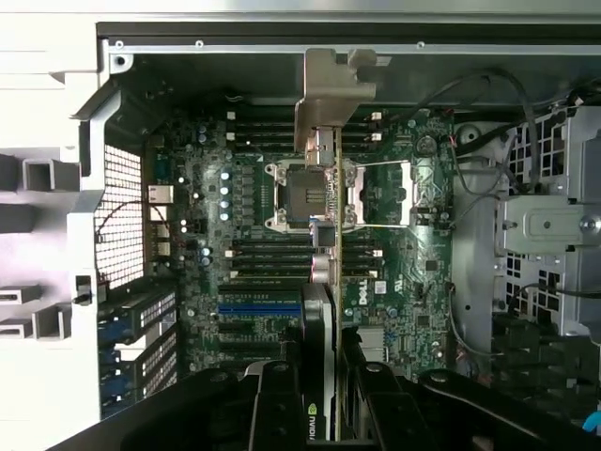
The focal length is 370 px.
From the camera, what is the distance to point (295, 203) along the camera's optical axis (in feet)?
1.256

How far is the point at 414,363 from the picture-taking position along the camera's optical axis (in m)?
0.396

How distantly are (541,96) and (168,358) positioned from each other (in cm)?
43.1

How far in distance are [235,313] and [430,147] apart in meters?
0.265

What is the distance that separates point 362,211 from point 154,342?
8.98 inches

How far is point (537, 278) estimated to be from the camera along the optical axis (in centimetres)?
34.8

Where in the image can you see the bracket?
[332, 90]

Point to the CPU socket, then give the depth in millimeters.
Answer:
(281, 196), 384 millimeters

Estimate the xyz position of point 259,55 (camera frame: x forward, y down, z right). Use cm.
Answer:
(24.5, -11.6, -2.7)

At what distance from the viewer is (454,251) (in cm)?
39.8

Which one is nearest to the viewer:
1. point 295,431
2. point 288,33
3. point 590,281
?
point 295,431

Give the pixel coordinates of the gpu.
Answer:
[327,272]

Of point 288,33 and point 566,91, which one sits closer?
point 288,33

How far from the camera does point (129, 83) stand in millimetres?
252

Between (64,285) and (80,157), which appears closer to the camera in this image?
(80,157)

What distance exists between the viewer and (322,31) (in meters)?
0.231

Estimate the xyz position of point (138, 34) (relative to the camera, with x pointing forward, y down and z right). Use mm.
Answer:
(228, -122, -100)

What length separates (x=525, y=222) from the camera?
1.008ft

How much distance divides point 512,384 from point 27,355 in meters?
0.506

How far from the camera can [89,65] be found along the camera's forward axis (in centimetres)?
22.9
